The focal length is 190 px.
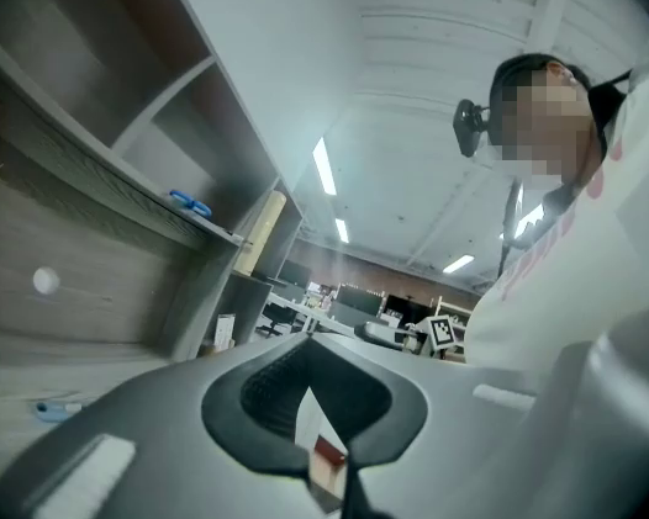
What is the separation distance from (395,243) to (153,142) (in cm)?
470.8

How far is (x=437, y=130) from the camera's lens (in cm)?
151.6

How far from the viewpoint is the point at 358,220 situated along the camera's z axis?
4.054 meters

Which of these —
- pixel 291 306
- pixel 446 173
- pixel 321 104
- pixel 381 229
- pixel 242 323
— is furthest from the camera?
pixel 381 229

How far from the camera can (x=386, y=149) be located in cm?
204.0

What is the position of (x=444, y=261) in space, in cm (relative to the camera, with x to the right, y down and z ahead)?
(301.1, 10.3, 429.3)

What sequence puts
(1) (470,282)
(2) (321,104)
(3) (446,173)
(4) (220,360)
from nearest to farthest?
(4) (220,360) < (2) (321,104) < (3) (446,173) < (1) (470,282)

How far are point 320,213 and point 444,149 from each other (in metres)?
3.020

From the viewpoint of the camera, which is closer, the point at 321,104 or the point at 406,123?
the point at 321,104

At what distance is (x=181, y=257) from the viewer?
1.295 feet

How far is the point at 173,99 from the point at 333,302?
258.5cm

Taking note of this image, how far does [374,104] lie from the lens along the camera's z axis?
1508mm

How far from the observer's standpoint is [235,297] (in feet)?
2.121

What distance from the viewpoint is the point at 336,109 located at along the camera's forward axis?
36.63 inches

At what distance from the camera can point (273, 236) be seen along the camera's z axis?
27.11 inches

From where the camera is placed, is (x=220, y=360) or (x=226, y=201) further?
(x=226, y=201)

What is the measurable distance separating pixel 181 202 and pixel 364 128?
7.448 feet

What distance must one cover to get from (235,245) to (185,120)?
307 millimetres

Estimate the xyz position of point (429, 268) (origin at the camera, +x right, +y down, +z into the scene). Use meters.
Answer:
(2.887, 0.269, 4.805)

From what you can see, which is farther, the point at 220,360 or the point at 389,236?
the point at 389,236

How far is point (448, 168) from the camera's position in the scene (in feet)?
6.268

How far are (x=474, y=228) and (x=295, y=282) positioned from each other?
122.74 inches

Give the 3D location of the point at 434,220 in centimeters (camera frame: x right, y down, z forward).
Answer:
(194.9, -66.1, 300.2)
